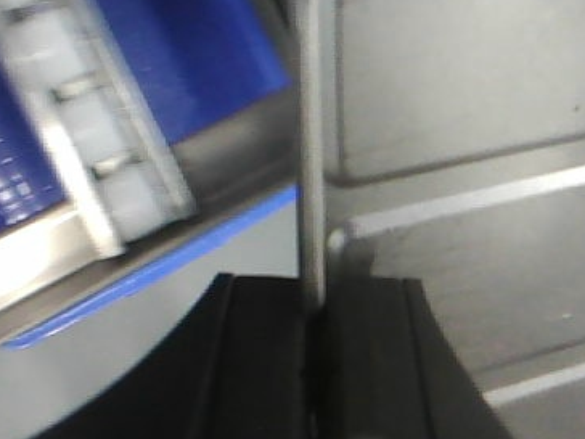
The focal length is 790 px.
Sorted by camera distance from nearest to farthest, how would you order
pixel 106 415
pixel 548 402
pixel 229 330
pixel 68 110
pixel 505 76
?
1. pixel 106 415
2. pixel 229 330
3. pixel 505 76
4. pixel 548 402
5. pixel 68 110

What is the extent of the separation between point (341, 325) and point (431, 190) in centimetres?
4.5

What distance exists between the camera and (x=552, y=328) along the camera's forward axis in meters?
0.17

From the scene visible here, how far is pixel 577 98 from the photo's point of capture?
0.474 feet

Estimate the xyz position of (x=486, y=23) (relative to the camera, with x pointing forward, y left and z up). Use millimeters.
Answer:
(130, -32, 33)

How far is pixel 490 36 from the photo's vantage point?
132mm

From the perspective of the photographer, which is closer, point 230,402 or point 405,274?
point 230,402

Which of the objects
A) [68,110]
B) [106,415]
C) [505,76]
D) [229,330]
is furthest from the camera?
[68,110]

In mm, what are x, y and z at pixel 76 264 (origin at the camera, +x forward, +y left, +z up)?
(313, 84, -17)

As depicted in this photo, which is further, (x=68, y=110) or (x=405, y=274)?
(x=68, y=110)

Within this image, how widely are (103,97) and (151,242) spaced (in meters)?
0.06

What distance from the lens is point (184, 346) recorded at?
99mm

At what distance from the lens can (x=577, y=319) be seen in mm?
167

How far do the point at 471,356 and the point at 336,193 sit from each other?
52 millimetres

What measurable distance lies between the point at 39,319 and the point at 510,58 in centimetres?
22.6

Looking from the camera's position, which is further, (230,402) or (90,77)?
(90,77)

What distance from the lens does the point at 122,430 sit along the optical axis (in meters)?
0.08

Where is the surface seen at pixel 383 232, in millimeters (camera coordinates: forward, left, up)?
(138, -16, -2)

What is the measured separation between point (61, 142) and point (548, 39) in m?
0.21

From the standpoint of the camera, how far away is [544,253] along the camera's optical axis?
0.16 metres

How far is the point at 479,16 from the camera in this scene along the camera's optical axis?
0.423 feet

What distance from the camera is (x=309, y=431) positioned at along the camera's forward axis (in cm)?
9.5
